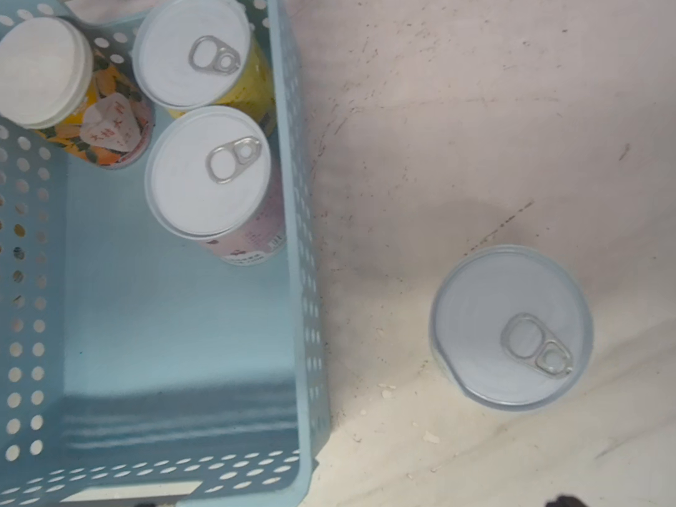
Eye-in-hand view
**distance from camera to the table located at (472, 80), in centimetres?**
29.3 cm.

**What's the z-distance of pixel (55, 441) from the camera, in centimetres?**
28.7 cm.

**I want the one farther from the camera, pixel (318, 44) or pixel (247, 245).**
Pixel (318, 44).

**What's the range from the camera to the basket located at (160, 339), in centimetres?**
29.6 cm.

